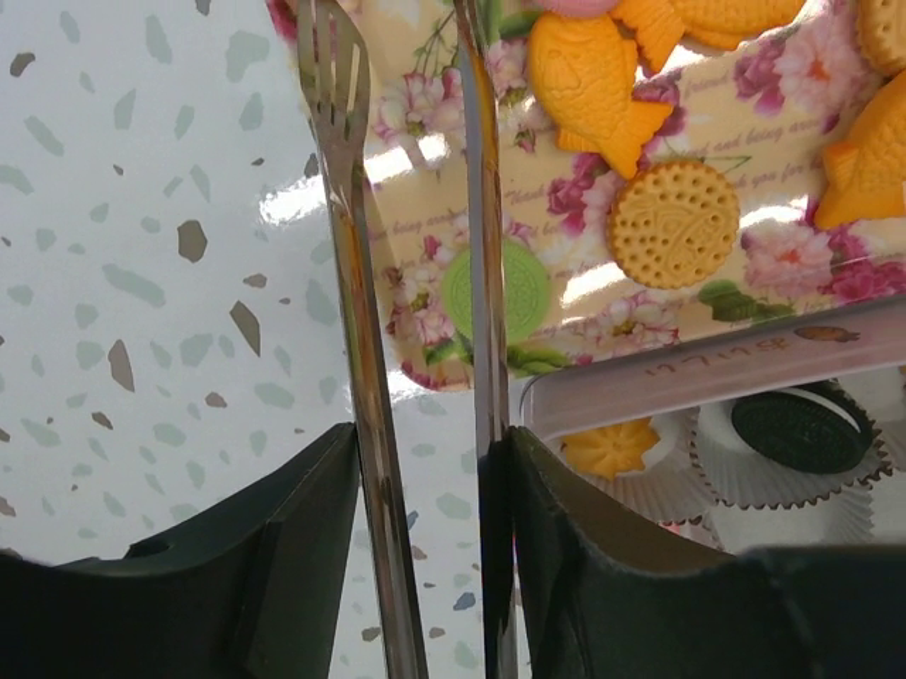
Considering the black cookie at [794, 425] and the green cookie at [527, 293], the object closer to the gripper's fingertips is the green cookie.
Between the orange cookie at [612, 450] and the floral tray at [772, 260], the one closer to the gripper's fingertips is the orange cookie.
